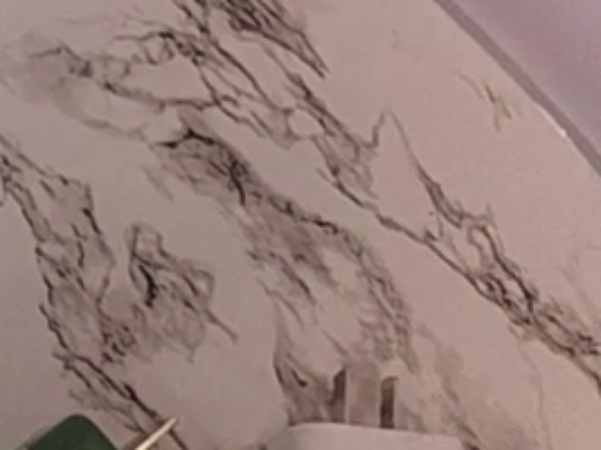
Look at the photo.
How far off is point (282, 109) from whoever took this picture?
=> 8.6 in
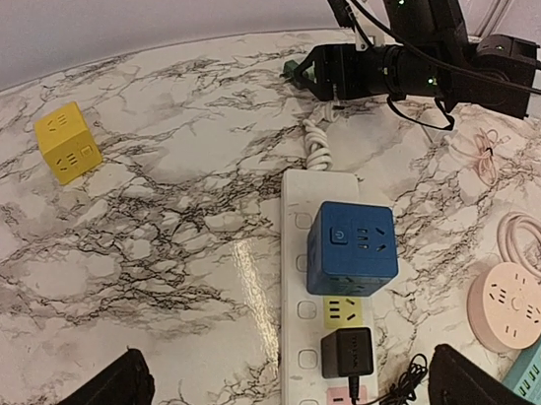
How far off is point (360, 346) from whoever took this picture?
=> 8.3 in
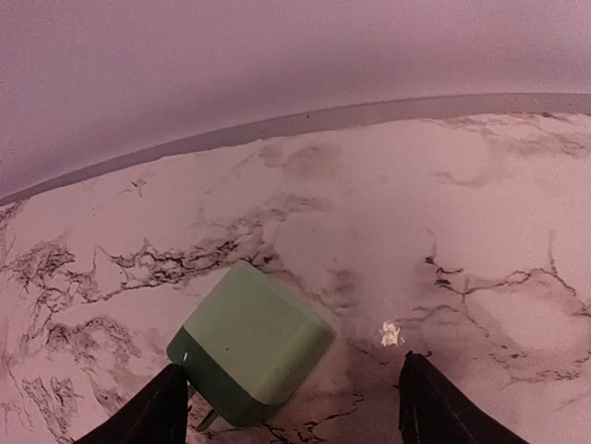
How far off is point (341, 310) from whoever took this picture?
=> 4.5 in
